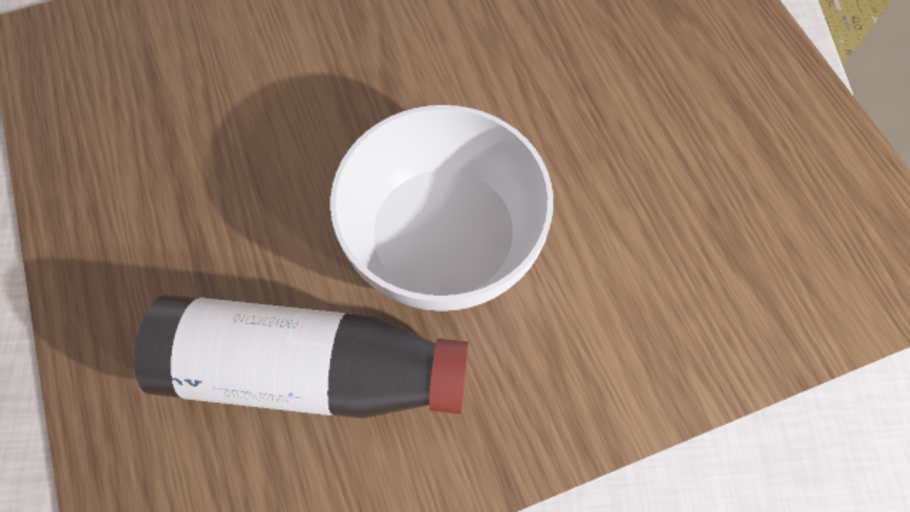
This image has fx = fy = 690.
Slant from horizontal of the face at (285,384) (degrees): 44°
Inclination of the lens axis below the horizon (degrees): 66°
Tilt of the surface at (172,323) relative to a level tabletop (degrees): 10°
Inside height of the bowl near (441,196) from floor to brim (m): 0.03 m
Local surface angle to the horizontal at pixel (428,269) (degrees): 0°
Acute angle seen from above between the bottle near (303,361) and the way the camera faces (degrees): 83°
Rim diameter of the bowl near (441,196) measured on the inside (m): 0.09 m
